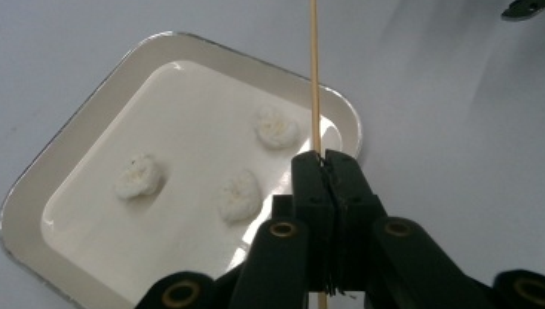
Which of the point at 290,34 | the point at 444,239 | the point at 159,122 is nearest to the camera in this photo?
the point at 444,239

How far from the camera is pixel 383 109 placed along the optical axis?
0.613 ft

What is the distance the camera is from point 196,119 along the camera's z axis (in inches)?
7.70

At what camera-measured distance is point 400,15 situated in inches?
8.43

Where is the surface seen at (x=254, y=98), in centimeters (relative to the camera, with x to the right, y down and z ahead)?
(-1.0, -3.4, 19.7)

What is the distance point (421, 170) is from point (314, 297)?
3.41 inches

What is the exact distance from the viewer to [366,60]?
0.664ft

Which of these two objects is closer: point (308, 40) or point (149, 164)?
point (149, 164)

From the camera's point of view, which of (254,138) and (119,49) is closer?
(254,138)

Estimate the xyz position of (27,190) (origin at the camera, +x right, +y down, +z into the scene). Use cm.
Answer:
(-12.9, 1.9, 17.4)

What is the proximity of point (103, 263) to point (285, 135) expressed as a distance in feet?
0.38

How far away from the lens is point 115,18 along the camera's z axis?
0.796ft

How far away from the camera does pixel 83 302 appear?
146 mm

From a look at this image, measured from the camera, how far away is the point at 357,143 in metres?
0.16

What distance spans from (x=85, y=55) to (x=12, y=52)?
0.06 metres

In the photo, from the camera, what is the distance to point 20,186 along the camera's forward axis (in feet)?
0.56

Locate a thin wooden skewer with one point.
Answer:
(314,70)
